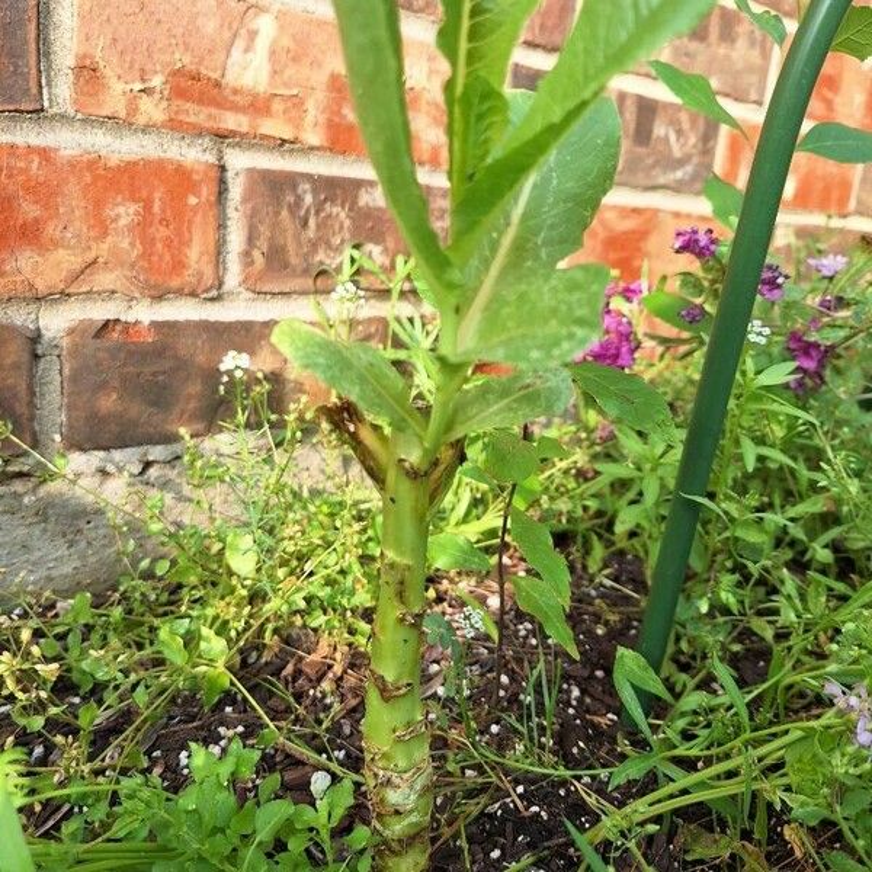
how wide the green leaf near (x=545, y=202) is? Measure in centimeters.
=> 5.9
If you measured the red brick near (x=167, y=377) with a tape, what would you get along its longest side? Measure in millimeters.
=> 178
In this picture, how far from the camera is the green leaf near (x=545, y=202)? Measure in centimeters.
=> 53.1
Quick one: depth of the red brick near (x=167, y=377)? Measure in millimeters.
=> 760
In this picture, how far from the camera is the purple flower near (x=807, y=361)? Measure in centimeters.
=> 84.3
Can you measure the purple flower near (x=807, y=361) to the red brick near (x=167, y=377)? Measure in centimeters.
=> 38.8
